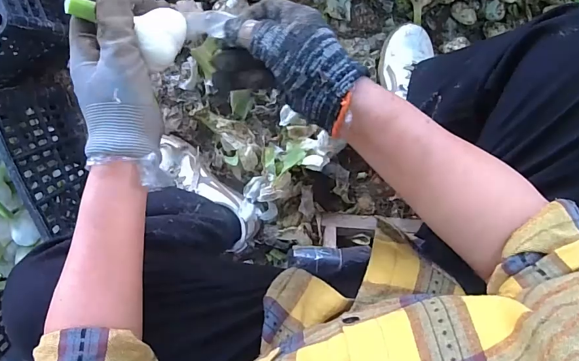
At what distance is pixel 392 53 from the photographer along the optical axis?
0.615m

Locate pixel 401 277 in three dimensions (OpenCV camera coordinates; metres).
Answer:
(0.100, 0.085, 0.339)

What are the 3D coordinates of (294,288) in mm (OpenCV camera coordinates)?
(5, 104, 381)

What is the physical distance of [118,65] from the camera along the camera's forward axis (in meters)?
0.241

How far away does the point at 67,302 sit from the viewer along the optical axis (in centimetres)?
24.1

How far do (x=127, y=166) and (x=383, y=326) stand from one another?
203mm

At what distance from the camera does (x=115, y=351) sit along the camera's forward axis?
0.783 ft

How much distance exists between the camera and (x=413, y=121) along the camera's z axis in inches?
10.86

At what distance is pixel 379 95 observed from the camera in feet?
0.915

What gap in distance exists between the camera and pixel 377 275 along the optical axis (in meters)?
0.340

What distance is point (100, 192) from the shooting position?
0.253 metres

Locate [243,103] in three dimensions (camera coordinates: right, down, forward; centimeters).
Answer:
(-7.3, -12.4, 64.3)

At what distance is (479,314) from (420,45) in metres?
0.502

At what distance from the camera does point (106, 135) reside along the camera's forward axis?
0.248 metres
